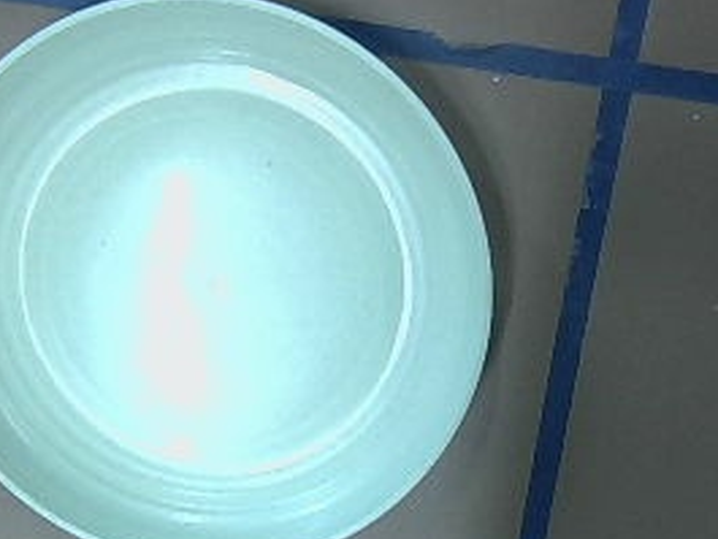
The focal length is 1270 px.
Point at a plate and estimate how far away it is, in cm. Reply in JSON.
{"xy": [201, 274], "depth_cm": 44.4}
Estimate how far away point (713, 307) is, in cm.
44.7
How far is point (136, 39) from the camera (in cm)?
41.2
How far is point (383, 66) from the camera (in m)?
0.407
